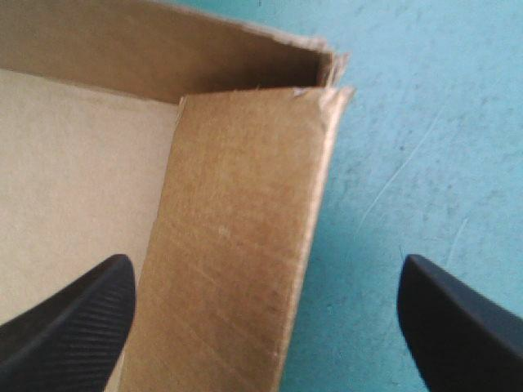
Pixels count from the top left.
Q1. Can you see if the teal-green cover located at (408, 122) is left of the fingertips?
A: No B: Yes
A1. A: No

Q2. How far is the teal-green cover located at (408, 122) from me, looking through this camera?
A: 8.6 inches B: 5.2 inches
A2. A: 8.6 inches

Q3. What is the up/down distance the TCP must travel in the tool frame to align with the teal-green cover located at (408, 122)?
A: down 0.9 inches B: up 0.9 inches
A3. B: up 0.9 inches

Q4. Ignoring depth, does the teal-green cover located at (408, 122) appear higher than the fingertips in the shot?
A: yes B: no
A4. A: yes

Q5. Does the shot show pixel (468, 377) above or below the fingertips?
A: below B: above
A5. A: below

